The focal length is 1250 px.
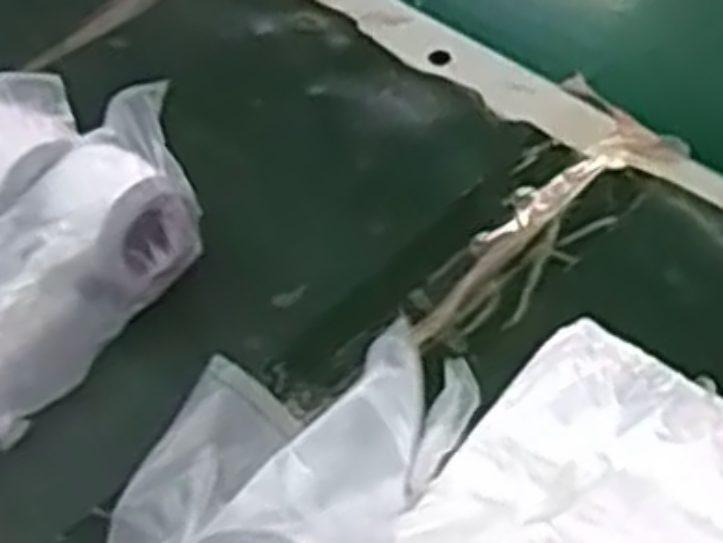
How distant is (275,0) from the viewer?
76.6cm

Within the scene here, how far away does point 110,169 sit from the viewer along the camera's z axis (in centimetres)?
59.4

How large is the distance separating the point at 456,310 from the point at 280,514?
0.28 m

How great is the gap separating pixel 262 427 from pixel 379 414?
0.06 meters

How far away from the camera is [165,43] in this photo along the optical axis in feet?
2.48

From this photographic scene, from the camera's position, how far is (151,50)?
2.481 ft

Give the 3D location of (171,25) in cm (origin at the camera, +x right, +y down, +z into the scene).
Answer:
(-11.3, -14.7, 76.6)

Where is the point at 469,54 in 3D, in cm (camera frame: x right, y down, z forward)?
(6.4, -12.7, 74.0)

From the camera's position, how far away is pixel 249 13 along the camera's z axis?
0.76m

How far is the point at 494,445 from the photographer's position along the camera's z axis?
0.50 m

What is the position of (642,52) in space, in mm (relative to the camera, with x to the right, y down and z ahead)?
(522, -407, 2316)

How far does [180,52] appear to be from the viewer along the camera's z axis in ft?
2.46

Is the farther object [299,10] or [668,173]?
[299,10]

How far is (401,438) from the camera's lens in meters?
0.33

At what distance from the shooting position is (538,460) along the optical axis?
1.629 feet

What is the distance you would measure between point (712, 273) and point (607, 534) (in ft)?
0.55

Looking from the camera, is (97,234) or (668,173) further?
(668,173)

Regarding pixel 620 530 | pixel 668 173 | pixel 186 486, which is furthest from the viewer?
pixel 668 173

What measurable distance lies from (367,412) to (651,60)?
6.809 feet

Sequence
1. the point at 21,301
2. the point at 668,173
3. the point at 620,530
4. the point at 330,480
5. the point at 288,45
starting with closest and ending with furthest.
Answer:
the point at 330,480 → the point at 620,530 → the point at 21,301 → the point at 668,173 → the point at 288,45

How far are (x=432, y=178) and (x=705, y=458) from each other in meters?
0.24

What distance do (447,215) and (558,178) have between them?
6.2 cm

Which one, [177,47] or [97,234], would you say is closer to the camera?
[97,234]
